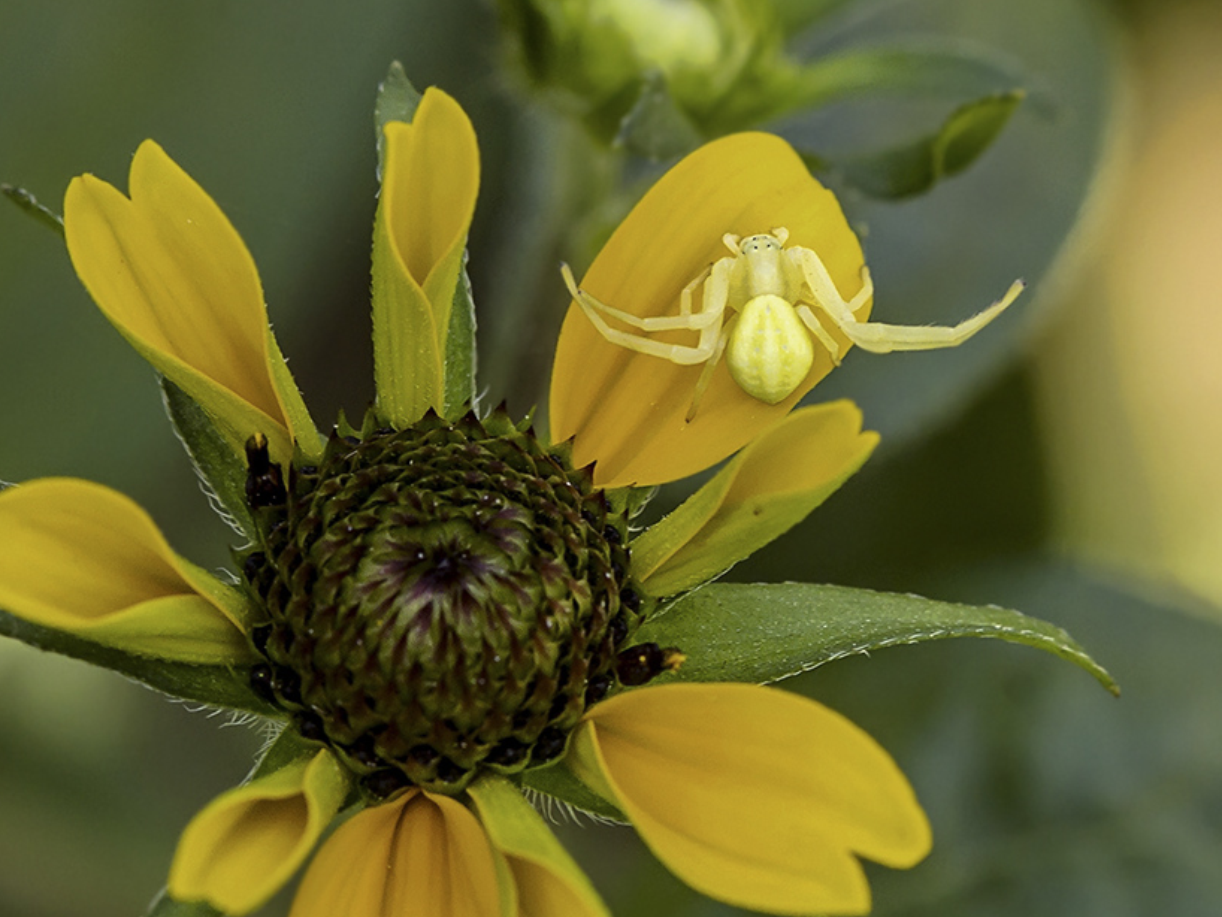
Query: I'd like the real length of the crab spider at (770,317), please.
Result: around 1.5cm
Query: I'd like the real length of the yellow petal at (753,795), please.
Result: around 1.2cm
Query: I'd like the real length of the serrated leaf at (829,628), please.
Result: around 1.7cm
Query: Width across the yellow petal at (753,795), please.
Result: around 0.7cm
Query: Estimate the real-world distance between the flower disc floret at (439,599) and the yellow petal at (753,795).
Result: around 1.4cm
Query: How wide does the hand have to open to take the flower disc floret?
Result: around 1.4cm
